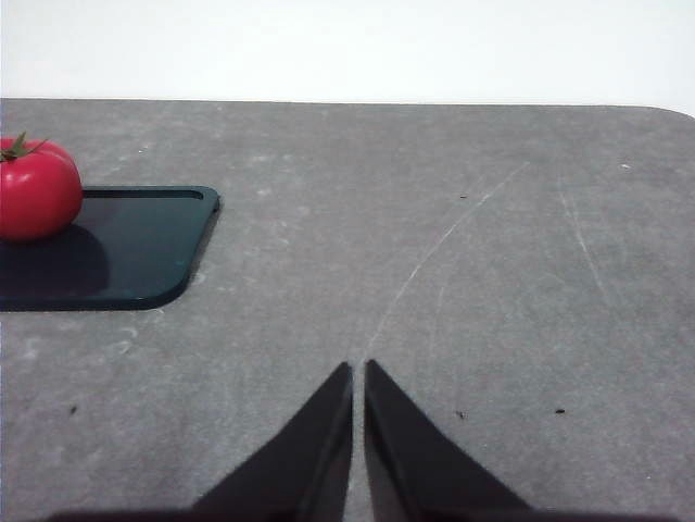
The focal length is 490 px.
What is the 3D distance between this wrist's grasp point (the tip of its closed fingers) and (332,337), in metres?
0.17

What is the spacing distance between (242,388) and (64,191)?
207 mm

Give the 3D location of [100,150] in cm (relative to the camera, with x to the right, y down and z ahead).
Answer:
(-27.1, -11.6, 52.2)

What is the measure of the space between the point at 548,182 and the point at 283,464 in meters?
0.47

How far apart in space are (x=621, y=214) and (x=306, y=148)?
32.1cm

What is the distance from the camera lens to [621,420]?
0.829ft

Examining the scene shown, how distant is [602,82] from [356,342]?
0.59 meters

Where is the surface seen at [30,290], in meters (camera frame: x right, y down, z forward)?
(-0.209, 0.020, 0.316)

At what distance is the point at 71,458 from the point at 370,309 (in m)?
0.18

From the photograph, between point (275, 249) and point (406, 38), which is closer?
point (275, 249)

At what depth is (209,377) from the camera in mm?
268

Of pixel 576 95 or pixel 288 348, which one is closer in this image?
pixel 288 348

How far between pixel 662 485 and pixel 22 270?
396mm

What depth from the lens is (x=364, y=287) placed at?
1.109ft

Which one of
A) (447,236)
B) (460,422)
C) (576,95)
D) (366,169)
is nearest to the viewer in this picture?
(460,422)

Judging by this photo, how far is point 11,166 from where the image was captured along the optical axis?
330mm

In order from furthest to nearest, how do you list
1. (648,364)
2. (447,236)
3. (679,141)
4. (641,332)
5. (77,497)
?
(679,141) → (447,236) → (641,332) → (648,364) → (77,497)

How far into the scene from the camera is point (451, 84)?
2.212 ft

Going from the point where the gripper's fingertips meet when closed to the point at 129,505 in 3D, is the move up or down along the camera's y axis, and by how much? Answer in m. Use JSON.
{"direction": "down", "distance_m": 0.075}

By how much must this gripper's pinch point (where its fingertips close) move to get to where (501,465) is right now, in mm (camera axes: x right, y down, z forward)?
(66, 66, 106)

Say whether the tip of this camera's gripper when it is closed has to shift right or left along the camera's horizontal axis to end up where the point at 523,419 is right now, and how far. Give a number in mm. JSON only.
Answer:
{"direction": "right", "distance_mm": 85}

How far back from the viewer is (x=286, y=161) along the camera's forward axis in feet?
1.69

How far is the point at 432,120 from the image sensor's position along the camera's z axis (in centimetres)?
63.3

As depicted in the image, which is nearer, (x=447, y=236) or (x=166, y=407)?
(x=166, y=407)

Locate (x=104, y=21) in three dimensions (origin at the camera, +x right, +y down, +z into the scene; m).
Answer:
(-0.316, -0.300, 0.618)

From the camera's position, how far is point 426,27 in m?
0.63

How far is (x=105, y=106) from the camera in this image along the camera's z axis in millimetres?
644
